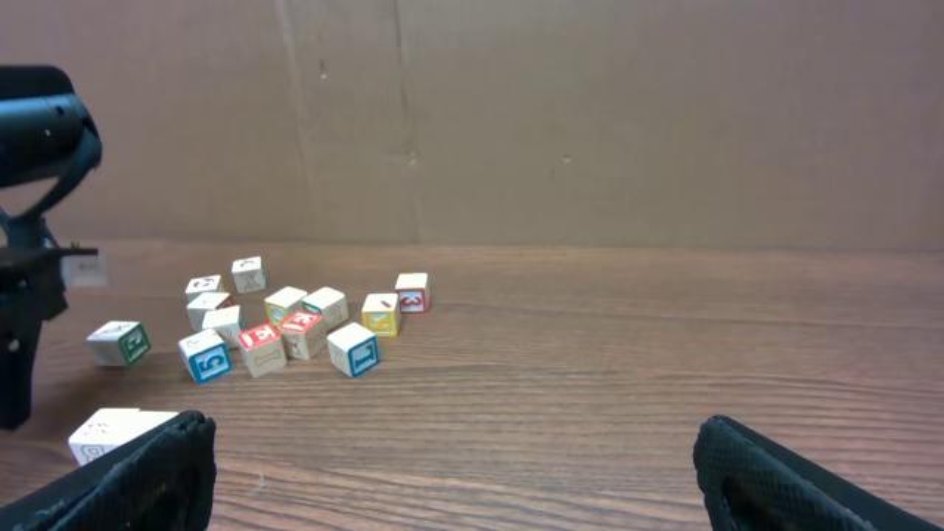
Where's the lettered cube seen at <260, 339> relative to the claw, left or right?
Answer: My answer: left.
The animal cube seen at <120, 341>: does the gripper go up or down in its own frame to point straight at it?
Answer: In the gripper frame, pointing straight at the animal cube seen at <120, 341> requires the gripper to move down.
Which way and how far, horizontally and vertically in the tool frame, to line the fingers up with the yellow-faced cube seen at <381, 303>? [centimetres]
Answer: It's 8 cm to the left and 15 cm down.
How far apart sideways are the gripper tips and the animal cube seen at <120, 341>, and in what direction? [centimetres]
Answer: About 31 cm to the left, I think.
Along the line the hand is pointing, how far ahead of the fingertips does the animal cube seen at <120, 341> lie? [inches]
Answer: It's 11 in.
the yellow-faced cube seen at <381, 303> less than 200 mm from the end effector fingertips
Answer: no
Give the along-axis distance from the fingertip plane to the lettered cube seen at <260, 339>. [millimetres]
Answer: I'd say 267 mm.
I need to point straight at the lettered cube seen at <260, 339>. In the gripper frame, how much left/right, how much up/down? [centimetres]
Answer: To line the gripper up with the lettered cube seen at <260, 339> in its own frame, it should move 18 cm to the left and 16 cm down.
